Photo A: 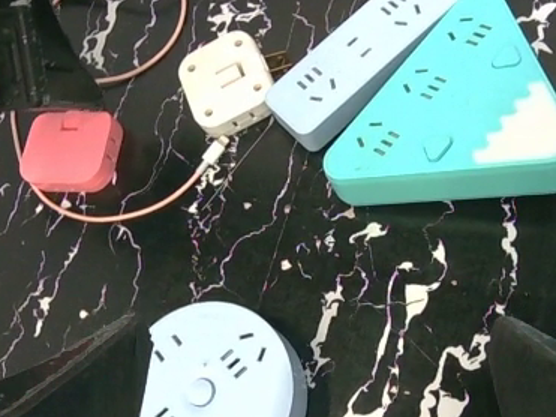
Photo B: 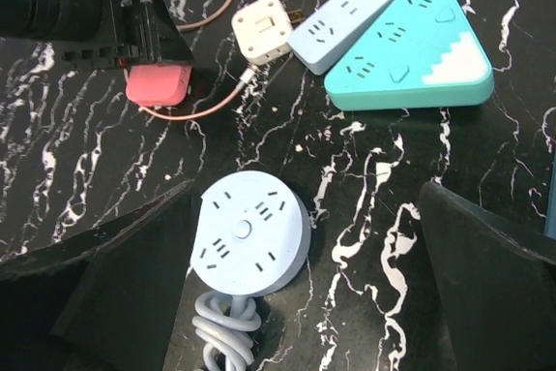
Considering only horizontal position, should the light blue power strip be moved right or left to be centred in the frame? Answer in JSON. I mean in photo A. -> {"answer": "left"}
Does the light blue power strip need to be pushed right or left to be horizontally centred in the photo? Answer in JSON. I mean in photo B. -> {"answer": "left"}
